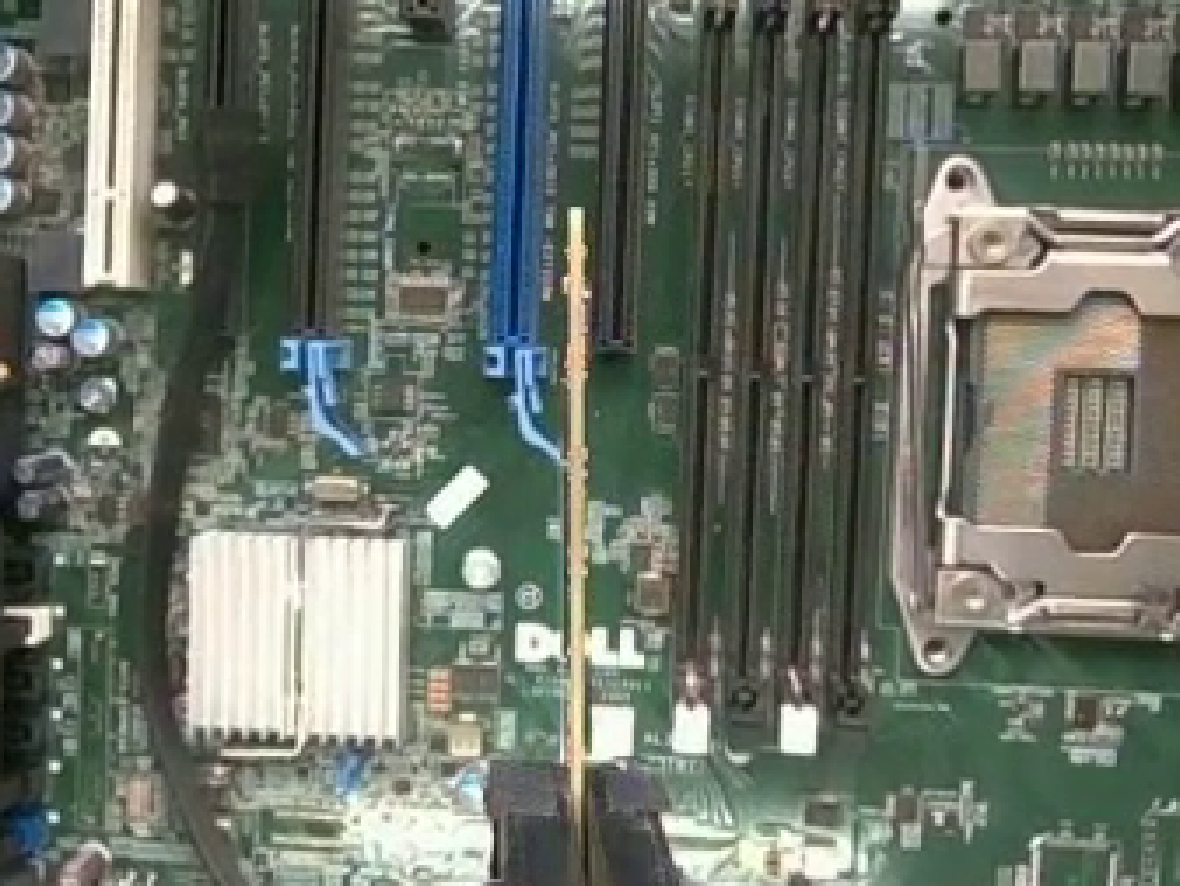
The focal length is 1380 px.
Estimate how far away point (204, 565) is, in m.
0.283
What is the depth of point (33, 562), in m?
0.289
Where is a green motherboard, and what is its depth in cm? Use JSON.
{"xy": [1146, 803], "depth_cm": 27.5}
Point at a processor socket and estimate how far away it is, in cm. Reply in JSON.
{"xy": [1097, 393], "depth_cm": 27.1}
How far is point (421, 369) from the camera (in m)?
0.285
